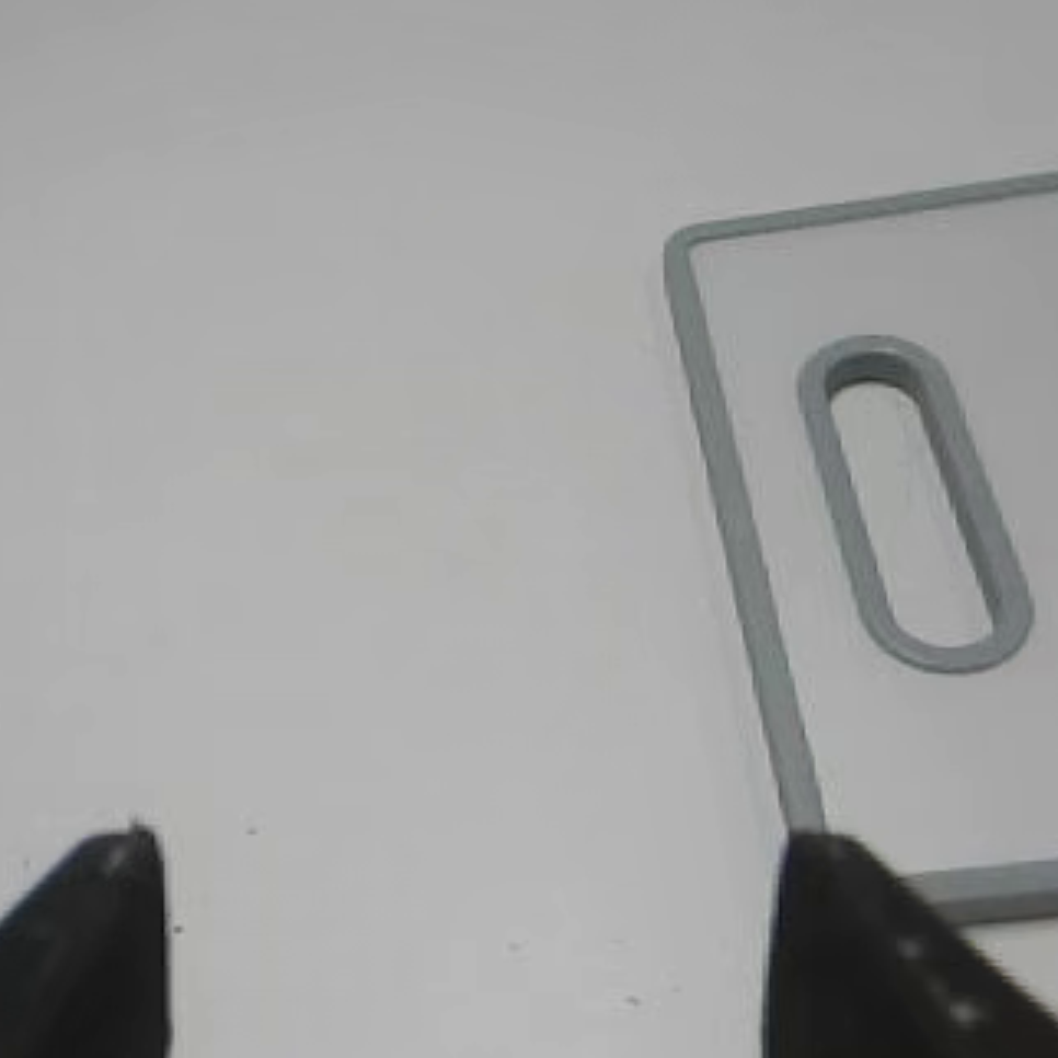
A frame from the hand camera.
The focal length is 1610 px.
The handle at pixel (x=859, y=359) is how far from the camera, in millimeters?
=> 455 millimeters.
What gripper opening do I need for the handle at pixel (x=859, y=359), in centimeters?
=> 4.2 centimeters.
